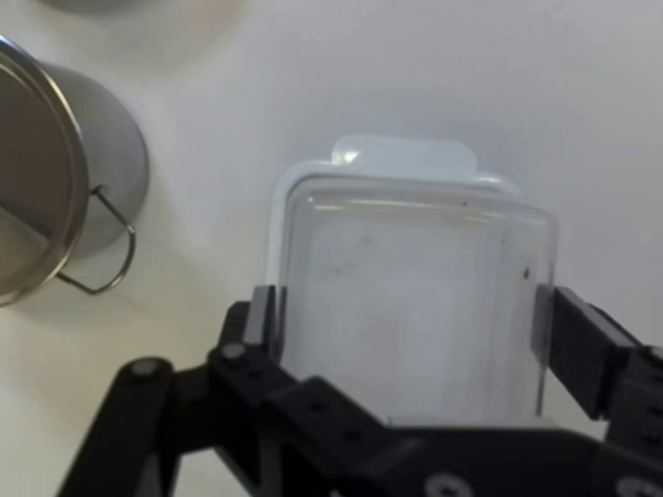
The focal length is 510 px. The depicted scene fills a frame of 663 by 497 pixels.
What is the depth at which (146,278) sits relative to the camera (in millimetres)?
256

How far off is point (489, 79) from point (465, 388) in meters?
0.137

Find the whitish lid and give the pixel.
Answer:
(405, 156)

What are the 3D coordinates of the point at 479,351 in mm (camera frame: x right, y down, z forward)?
(52, 36, 180)

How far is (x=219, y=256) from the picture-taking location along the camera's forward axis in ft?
0.825

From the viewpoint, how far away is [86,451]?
0.279ft

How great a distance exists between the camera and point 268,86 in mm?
236

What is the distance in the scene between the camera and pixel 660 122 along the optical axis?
231 millimetres

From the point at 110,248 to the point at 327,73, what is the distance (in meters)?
0.138

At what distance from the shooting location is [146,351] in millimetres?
263

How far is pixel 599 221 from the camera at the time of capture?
0.786 feet

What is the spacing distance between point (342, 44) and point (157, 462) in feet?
0.648

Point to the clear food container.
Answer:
(409, 268)

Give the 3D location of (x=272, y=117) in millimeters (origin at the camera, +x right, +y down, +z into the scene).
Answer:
(-28, -62, 239)

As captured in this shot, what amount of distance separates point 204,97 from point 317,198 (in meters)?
0.100

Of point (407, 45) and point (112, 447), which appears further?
point (407, 45)

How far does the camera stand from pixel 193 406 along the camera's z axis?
10.9cm

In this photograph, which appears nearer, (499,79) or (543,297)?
(543,297)
